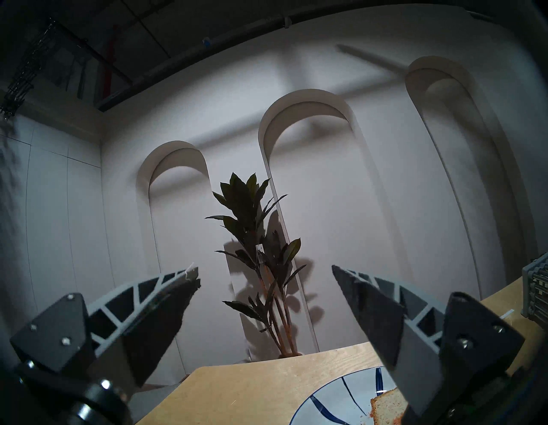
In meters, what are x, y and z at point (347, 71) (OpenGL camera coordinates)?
(0.659, 1.169, -1.616)

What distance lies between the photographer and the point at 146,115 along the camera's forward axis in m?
1.981

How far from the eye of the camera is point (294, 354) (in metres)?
1.352

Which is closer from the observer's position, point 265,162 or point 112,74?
point 265,162

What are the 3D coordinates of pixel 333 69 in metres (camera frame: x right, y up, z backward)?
(0.543, 1.202, -1.645)

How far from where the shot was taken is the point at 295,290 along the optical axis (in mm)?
1501

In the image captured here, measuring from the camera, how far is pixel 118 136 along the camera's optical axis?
79.39 inches

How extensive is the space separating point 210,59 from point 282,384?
2509mm

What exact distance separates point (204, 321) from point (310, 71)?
238.0 centimetres

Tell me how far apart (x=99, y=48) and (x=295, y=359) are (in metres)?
4.791

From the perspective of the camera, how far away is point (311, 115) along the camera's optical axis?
71.91 inches

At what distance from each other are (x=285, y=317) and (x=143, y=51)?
4528 millimetres

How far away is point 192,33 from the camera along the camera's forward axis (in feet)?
9.836

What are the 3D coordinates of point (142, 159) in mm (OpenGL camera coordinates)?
(-1227, 492, -1908)

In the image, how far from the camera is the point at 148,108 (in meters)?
1.987

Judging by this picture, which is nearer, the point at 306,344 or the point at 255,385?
the point at 255,385

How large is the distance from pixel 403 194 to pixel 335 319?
1.079m

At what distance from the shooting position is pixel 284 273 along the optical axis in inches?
56.51

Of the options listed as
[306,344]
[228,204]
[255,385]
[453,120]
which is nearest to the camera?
[255,385]

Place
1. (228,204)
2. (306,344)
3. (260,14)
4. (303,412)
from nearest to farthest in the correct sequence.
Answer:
(303,412), (228,204), (306,344), (260,14)

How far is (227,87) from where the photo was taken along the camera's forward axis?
72.11 inches

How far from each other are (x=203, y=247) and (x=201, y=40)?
3.562m

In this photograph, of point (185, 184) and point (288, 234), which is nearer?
point (288, 234)
